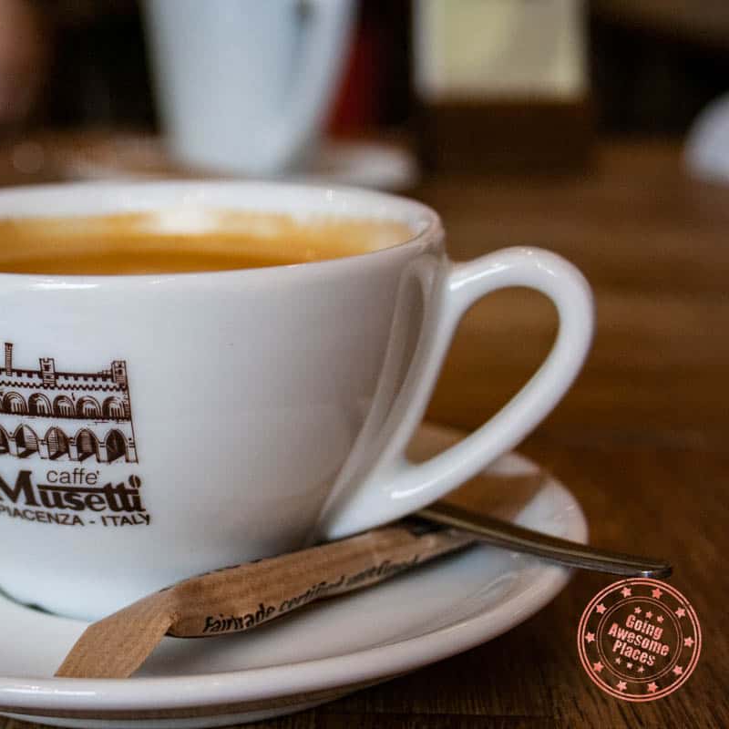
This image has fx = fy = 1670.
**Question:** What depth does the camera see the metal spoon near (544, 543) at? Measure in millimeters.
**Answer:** Approximately 269mm.

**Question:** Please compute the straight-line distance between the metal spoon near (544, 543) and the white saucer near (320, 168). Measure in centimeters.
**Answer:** About 38.0cm.

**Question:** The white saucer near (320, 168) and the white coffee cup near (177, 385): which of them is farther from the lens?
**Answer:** Probably the white saucer.

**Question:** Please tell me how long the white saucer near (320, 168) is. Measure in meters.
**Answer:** I'd say 0.141m.

